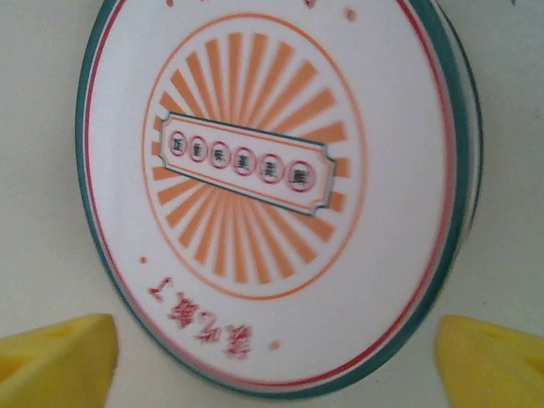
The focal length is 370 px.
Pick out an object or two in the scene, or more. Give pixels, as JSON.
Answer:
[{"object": "sunburst plate", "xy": [255, 160]}]

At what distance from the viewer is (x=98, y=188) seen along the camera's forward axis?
0.613 feet

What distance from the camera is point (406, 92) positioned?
0.336 feet

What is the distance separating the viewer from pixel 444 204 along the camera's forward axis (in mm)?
102

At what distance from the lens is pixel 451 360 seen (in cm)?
8.8

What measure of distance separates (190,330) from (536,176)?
14.9 cm

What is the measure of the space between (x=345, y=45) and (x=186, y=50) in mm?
70

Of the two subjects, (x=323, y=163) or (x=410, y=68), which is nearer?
(x=410, y=68)

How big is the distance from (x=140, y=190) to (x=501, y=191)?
15.2 centimetres

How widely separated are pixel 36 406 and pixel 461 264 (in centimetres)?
13.1

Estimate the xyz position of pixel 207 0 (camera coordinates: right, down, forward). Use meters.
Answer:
(-0.024, -0.077, 0.136)

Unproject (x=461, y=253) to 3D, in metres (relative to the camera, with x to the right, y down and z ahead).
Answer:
(0.069, 0.018, 0.133)

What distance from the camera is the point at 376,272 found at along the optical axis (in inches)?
4.65

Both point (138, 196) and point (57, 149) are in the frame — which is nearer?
point (138, 196)

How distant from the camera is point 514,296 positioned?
127 millimetres

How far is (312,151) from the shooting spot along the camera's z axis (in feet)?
0.413

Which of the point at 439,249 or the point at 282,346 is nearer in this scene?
the point at 439,249

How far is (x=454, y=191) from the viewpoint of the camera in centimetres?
9.9
